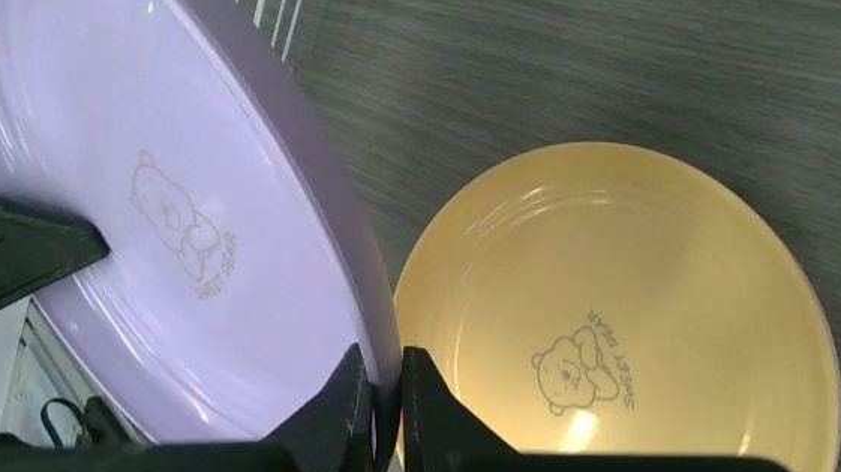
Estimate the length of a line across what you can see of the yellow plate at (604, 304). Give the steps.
Actual size ~ 18.1 cm
Opposite edges: (404, 267), (832, 344)
Apparent size = sqrt((832 - 404)**2 + (344 - 267)**2) = 435 px
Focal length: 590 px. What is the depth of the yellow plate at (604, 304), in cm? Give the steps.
Depth = focal length * actual size / apparent size = 590 * 18.1 / 435 = 24.5 cm
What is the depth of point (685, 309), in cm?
23.8
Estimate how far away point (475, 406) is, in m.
0.301
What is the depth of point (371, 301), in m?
0.112
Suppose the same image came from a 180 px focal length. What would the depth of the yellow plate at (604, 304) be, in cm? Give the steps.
Depth = focal length * actual size / apparent size = 180 * 18.1 / 435 = 7.5 cm
